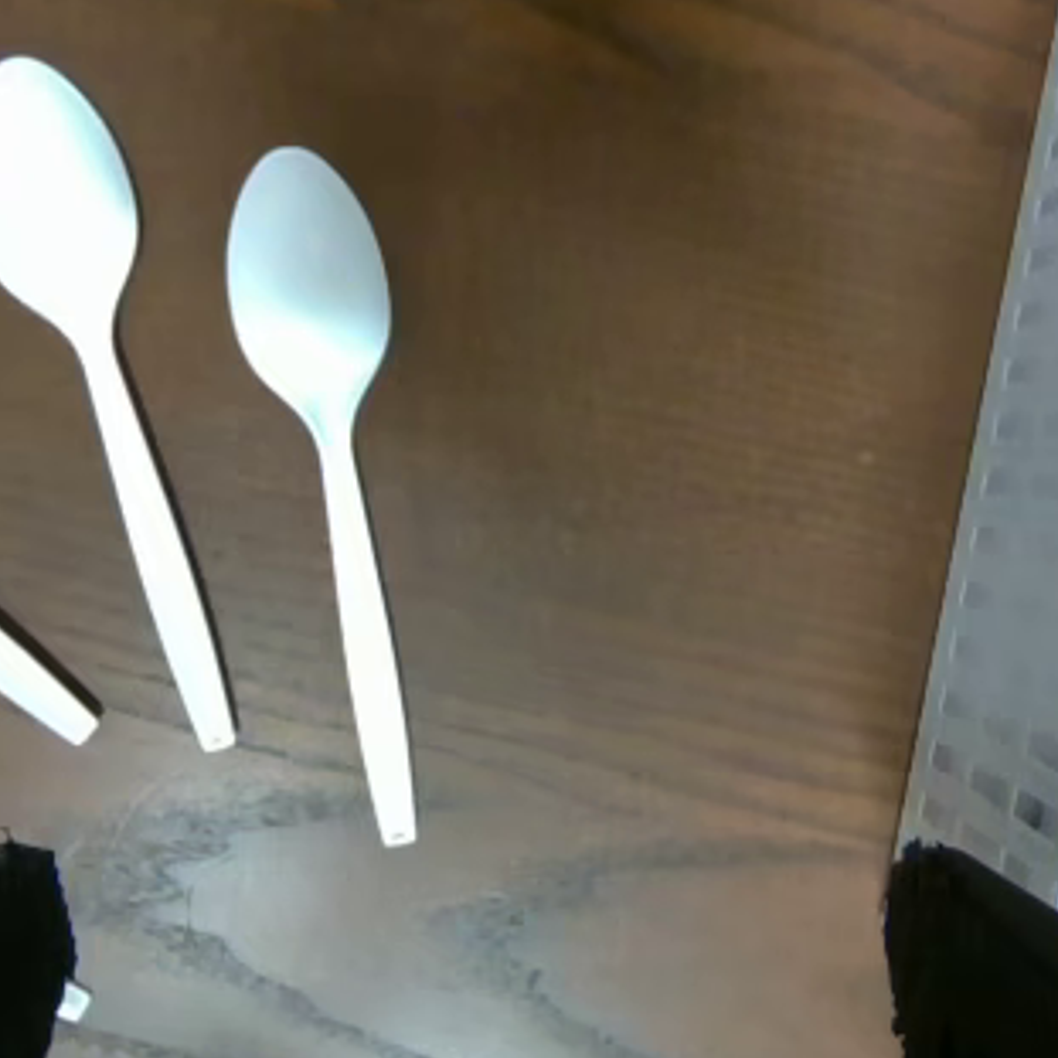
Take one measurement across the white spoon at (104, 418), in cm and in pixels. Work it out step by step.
Real span ≈ 14.5 cm
Opposite edges: (14, 57), (163, 651)
Apparent span = √((163 - 14)² + (651 - 57)²) = 612 px
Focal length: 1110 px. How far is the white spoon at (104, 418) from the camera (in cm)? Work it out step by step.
Depth = focal length × real span / apparent span = 1110 × 14.5 / 612 = 26.3 cm
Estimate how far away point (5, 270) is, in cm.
26.0
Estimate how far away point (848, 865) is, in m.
0.283
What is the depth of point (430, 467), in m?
0.271
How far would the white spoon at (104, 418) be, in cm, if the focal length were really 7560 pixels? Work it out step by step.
Depth = focal length × real span / apparent span = 7560 × 14.5 / 612 = 179.1 cm
